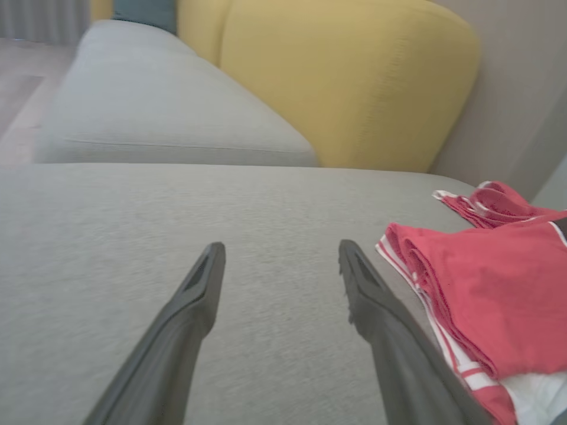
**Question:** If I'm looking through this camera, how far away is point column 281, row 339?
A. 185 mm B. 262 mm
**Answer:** A

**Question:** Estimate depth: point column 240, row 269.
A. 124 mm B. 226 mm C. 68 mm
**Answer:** B

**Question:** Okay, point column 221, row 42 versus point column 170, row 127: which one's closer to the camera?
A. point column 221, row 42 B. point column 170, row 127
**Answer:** B

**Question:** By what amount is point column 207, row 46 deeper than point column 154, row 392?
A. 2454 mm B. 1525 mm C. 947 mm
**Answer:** B

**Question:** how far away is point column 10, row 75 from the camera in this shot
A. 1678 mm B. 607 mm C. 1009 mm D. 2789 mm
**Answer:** A

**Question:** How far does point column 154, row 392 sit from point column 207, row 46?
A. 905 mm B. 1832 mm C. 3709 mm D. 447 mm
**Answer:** B

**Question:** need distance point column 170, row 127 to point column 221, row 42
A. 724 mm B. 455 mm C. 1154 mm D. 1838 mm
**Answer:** C

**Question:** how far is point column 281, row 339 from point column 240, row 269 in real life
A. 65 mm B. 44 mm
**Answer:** A

